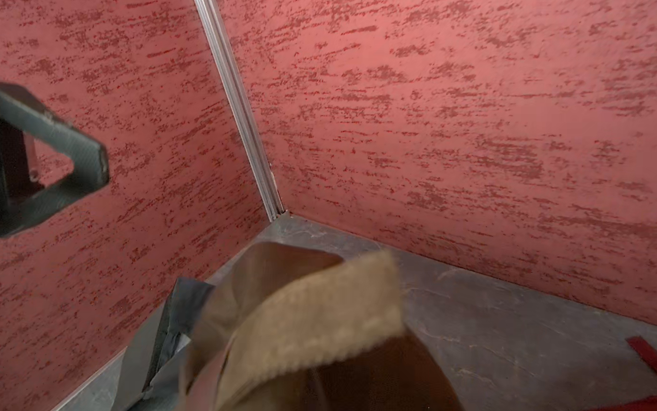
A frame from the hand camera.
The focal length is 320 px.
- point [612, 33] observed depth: 0.329 metres
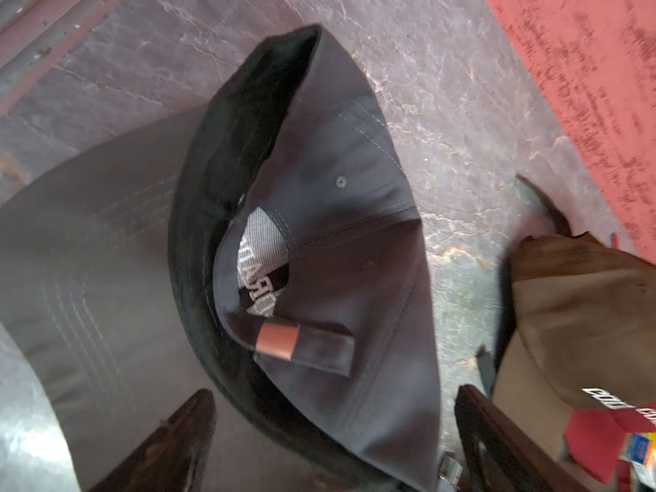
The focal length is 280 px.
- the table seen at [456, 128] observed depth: 0.288 metres
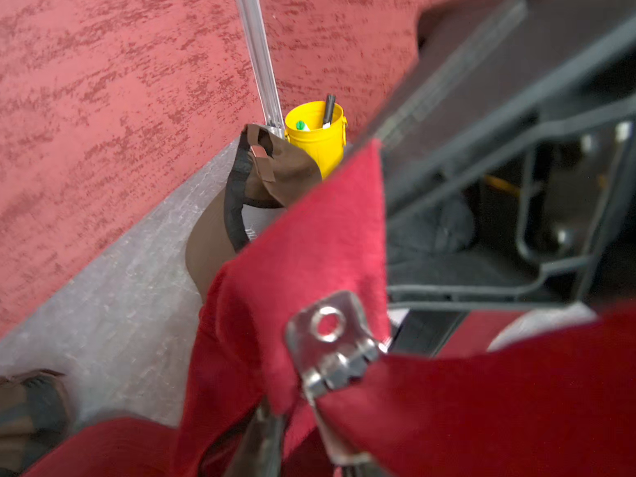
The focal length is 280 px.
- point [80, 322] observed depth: 0.388 metres
